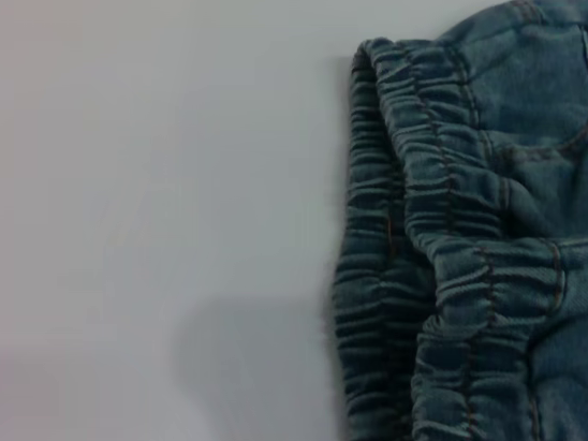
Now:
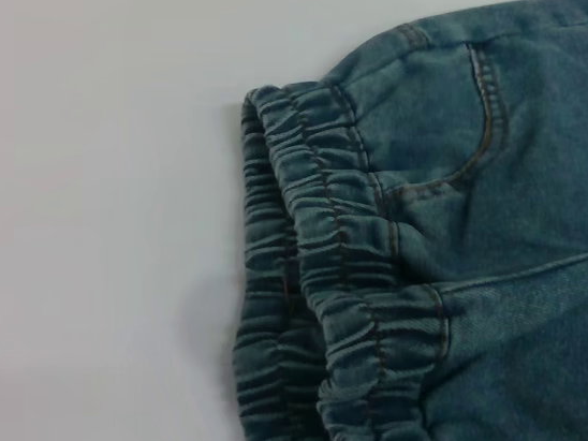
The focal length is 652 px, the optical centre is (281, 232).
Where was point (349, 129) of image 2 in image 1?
[461, 87]
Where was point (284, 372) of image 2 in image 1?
[387, 309]
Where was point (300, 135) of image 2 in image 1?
[413, 87]
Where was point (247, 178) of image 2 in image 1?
[354, 124]
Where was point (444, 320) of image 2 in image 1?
[561, 272]
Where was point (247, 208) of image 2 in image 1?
[352, 151]
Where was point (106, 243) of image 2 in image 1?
[211, 168]
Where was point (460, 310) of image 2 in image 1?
[578, 265]
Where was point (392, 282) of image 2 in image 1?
[498, 235]
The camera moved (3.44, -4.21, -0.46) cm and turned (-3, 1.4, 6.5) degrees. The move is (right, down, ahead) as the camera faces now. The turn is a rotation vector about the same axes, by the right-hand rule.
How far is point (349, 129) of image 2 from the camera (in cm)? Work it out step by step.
In image 1: (461, 87)
Lens distortion: small
Corrected for the turn = (461, 87) rotated by (3, -1.4, -6.5) degrees = (427, 33)
Parallax in y = 33 - 129 = -96 px
Pixels from centre = 33 - 232 = -199 px
Depth = (focal length · move down - pixels from centre · move ahead) / parallax = (652 · (-4.21) - (-199) · (-0.46)) / (-96) = (-2744.92 - 91.54) / (-96) = -2836.46 / (-96) = 29.5 cm
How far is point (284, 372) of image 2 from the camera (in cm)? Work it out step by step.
In image 1: (387, 309)
Lens distortion: small
Corrected for the turn = (387, 309) rotated by (3, -1.4, -6.5) degrees = (376, 263)
Parallax in y = 263 - 372 = -109 px
Pixels from centre = 263 - 232 = 31 px
Depth = (focal length · move down - pixels from centre · move ahead) / parallax = (652 · (-4.21) - 31 · (-0.46)) / (-109) = (-2744.92 - (-14.26)) / (-109) = -2730.66 / (-109) = 25.1 cm
